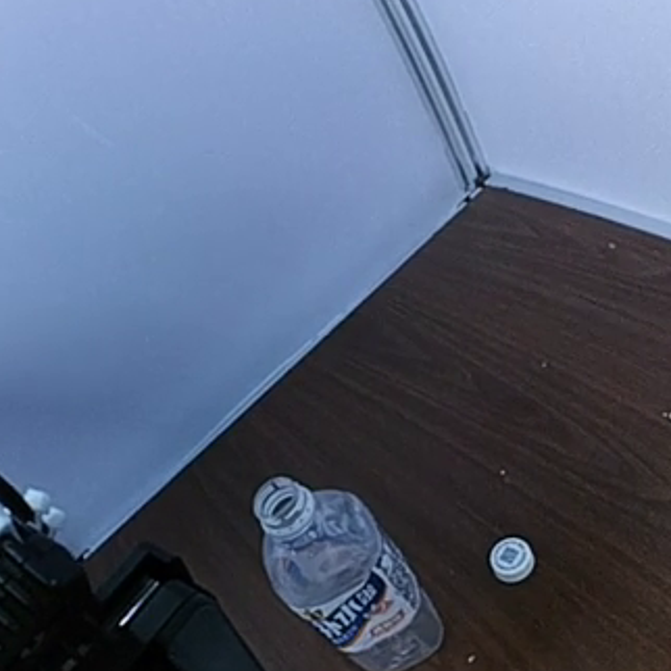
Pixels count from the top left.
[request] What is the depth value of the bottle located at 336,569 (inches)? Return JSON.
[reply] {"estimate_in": 14.7}
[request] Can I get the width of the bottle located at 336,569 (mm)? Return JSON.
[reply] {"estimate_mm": 67}
